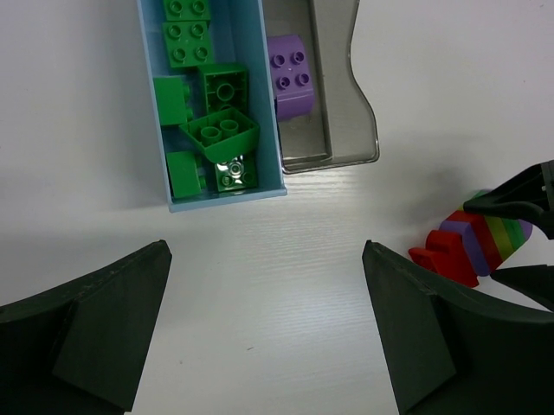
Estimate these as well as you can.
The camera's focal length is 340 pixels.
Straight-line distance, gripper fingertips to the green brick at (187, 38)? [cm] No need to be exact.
18 centimeters.
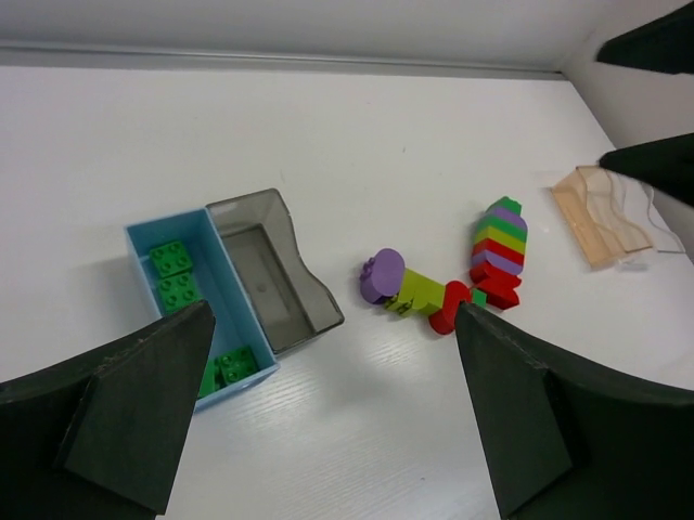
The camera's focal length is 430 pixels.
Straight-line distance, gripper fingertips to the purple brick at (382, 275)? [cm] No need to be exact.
34 centimeters.
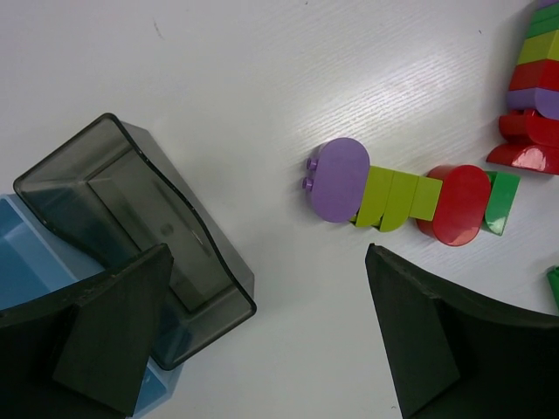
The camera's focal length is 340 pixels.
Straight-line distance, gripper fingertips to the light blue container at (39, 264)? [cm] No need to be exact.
24 centimeters.
